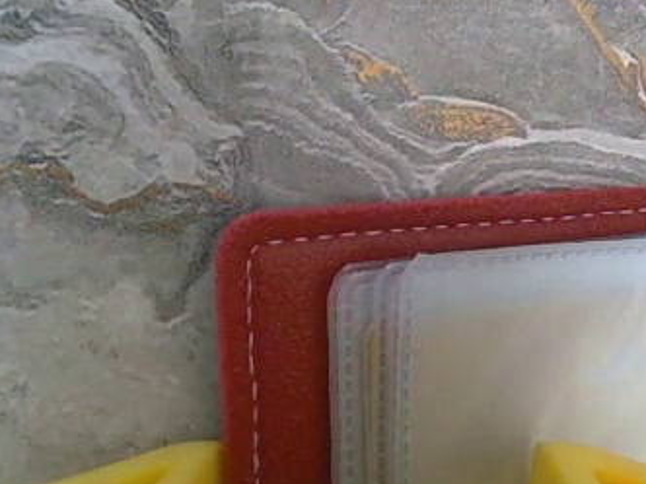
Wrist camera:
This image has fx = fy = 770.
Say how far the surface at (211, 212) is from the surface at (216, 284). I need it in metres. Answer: 0.008 m
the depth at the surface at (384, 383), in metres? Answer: 0.087 m
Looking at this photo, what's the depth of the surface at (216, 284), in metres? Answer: 0.088 m
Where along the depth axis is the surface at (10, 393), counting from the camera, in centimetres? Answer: 8.8 cm
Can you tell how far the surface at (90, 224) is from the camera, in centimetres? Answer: 8.6 cm
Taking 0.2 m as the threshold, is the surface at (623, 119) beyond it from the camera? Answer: no
